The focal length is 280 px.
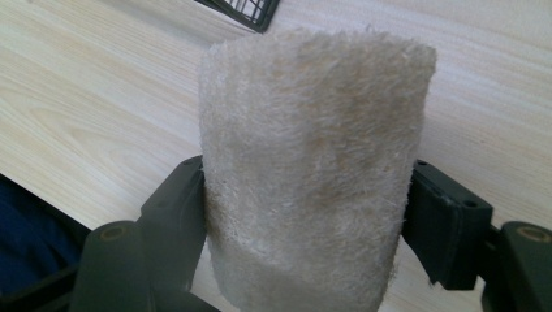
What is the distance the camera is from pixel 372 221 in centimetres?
6.9

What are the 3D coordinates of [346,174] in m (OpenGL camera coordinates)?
(0.016, -0.004, -0.063)

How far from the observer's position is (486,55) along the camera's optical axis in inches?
5.37

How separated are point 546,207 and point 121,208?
0.266 m

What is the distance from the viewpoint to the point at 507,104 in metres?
0.138

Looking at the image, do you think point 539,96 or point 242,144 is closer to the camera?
point 242,144

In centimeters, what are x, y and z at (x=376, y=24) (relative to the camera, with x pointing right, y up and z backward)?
(5.3, 6.9, -14.7)

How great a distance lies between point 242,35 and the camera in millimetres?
167

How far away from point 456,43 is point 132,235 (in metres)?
0.161

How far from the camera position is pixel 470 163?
0.147 meters

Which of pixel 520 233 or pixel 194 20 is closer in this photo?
pixel 520 233

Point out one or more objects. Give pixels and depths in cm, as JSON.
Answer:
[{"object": "pale beige fuzzy block", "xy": [313, 176], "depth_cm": 6.3}]

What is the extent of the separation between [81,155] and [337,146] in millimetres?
228

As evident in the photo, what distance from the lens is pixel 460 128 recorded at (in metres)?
0.145

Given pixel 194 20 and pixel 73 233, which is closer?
pixel 194 20

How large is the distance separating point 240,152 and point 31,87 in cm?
24.4

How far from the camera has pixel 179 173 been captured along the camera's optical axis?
0.085 m

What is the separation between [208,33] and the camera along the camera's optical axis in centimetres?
17.2
